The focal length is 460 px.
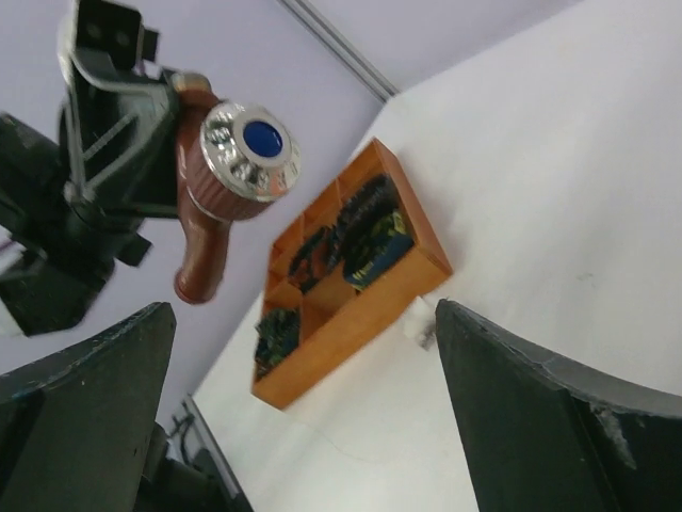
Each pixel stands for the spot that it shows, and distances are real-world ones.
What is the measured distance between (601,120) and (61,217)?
0.457m

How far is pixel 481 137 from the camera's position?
0.576 meters

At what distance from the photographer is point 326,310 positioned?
56.9 centimetres

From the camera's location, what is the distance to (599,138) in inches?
16.24

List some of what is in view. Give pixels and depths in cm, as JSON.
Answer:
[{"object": "knob", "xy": [250, 152], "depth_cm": 15.2}]

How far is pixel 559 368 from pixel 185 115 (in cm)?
18.3

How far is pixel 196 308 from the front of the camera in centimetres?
82.0

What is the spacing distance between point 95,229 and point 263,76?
63.3cm

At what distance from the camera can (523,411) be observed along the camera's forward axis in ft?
0.300

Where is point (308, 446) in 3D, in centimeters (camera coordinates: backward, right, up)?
(-45.7, -3.3, -19.0)

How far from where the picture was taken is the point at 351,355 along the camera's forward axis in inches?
19.53

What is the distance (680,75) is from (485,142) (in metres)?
0.198

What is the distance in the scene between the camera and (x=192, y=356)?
821mm

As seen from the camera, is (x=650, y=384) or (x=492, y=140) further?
(x=492, y=140)

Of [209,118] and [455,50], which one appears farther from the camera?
[455,50]

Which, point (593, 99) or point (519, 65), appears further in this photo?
point (519, 65)

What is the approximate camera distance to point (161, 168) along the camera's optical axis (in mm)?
250

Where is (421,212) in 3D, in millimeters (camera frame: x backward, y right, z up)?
(-549, 93, 51)
